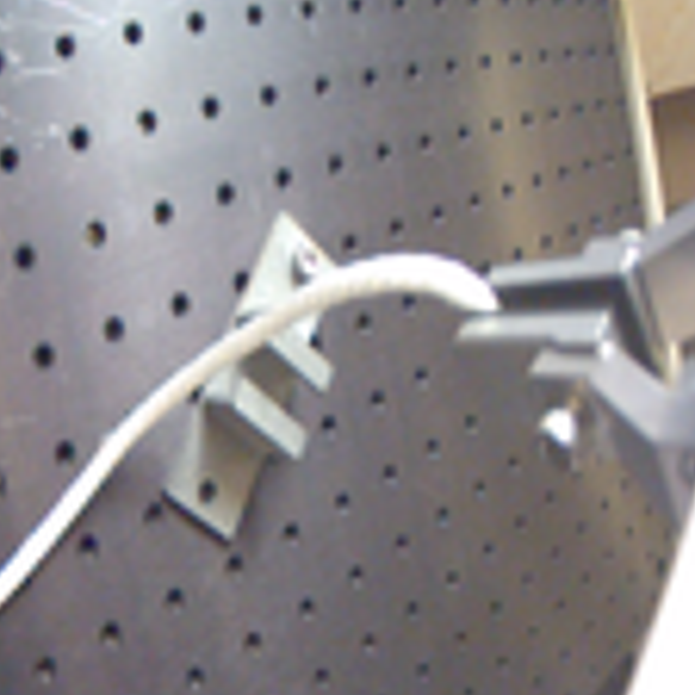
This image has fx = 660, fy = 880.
**Question:** i need the depth for point (9, 232)
No need to be exact. Tell me briefly.
**Answer:** Point (9, 232) has a depth from the camera of 19 cm.

**Question:** Give the pixel coordinates of the black board.
**Answer:** (133, 127)

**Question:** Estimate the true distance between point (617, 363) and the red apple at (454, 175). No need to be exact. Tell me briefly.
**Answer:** There isn't a red apple in this view.

